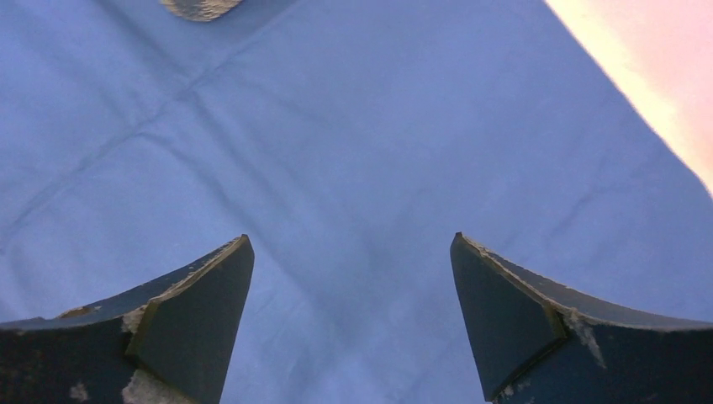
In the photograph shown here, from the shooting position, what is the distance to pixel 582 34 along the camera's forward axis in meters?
0.41

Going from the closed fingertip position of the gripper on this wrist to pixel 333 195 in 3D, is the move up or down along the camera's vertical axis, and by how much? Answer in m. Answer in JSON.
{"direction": "up", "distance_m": 0.023}

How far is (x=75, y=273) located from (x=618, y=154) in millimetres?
525

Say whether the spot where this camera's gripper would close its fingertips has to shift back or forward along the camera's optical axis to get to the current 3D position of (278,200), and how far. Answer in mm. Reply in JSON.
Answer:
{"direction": "forward", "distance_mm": 158}

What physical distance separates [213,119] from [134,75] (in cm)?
6.9

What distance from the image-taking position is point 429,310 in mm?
327

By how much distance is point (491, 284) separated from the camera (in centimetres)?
10.7

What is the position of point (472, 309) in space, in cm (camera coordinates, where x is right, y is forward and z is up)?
(4.0, 12.4, -3.6)

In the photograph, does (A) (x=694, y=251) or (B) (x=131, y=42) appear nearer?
(B) (x=131, y=42)

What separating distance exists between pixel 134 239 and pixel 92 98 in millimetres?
116

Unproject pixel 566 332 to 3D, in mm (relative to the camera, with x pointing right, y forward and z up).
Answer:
(41, 69, -25)

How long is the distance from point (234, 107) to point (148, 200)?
102 millimetres

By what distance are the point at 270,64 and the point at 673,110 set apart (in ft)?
1.48

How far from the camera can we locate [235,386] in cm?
28.3

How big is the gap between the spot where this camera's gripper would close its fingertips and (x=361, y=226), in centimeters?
17.2

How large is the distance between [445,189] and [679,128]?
1.039 ft

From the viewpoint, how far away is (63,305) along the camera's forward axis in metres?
0.26

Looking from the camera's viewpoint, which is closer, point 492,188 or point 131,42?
point 131,42

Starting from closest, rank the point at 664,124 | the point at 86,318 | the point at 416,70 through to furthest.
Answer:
the point at 86,318
the point at 416,70
the point at 664,124

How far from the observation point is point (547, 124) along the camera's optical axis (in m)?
0.38

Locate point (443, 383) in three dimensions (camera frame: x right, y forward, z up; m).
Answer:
(0.079, 0.323, -0.160)

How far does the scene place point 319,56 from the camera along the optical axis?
0.33m

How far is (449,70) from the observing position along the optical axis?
14.21 inches

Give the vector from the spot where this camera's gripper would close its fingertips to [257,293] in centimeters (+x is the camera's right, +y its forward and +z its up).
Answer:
(-7.7, 14.5, -5.6)

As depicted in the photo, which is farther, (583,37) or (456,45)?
(583,37)

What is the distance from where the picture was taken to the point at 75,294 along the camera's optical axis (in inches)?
10.41

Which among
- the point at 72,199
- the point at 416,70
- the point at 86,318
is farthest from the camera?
the point at 416,70
